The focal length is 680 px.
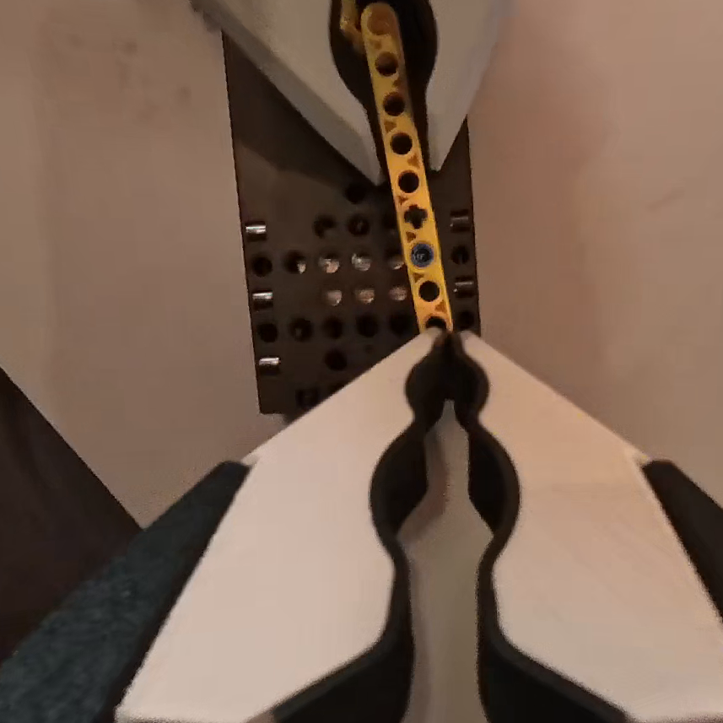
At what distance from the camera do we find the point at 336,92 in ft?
0.449

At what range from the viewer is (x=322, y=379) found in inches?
6.80

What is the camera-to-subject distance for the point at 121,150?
0.203m

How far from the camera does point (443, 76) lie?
0.443ft

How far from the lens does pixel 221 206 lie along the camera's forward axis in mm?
200

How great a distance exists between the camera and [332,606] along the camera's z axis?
75mm

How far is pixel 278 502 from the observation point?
91mm

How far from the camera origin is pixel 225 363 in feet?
0.654

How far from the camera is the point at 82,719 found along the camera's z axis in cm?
6.6
